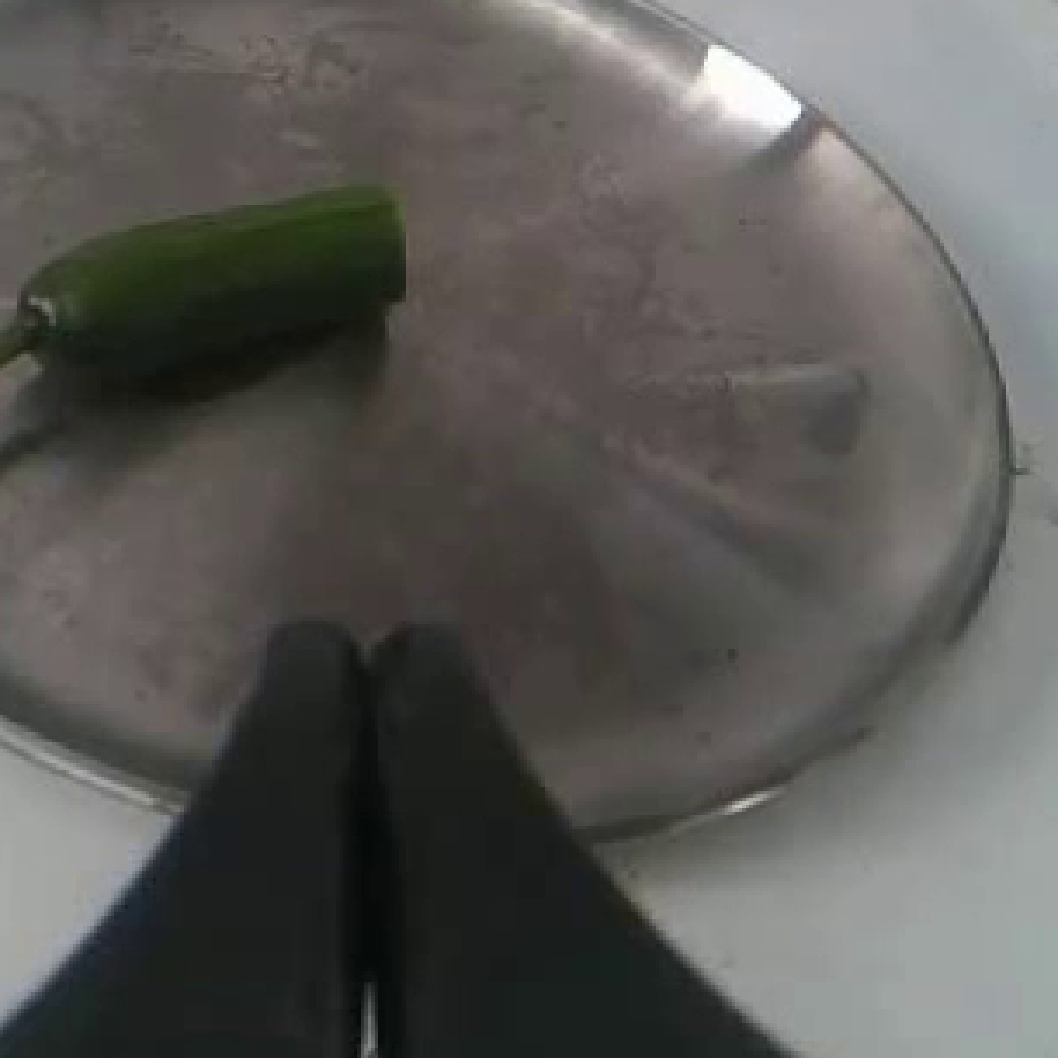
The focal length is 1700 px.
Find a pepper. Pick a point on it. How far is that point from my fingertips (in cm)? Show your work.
Where the fingertips would meet: at (370, 749), depth ≈ 12.0 cm
Pepper: at (216, 275), depth ≈ 31.3 cm
Ahead = object depth − fingertip depth = 31.3 − 12.0 = 19.3 cm
Right of the fingertips ≈ -2.5 cm
Down from the fingertips ≈ -3.5 cm
Distance = √(ahead² + right² + down²) = √(19.3² + (-2.5)² + (-3.5)²) = 19.8 cm
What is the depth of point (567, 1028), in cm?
7.0
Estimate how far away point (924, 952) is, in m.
0.261
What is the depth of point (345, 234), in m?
0.326
